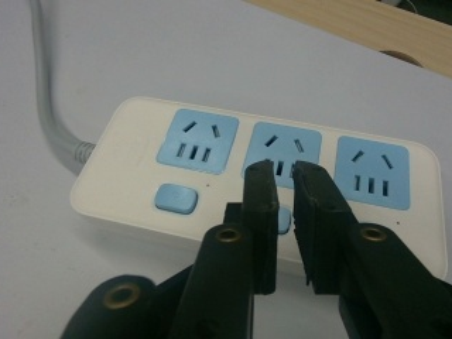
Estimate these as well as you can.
Q1. To pick up the blue button at [177, 197], how wide is it across? Reply in plain English.
A1. Side to side, the width of the blue button at [177, 197] is about 1.1 cm.

Q2. How far from the power strip at [160, 180] is the blue button at [177, 197]? Reply in plain English.
A2. The distance from the blue button at [177, 197] to the power strip at [160, 180] is 1.3 cm.

Q3. What size is the blue button at [177, 197] along its longest edge? Reply in plain English.
A3. In real life, the blue button at [177, 197] is about 1.9 cm long.

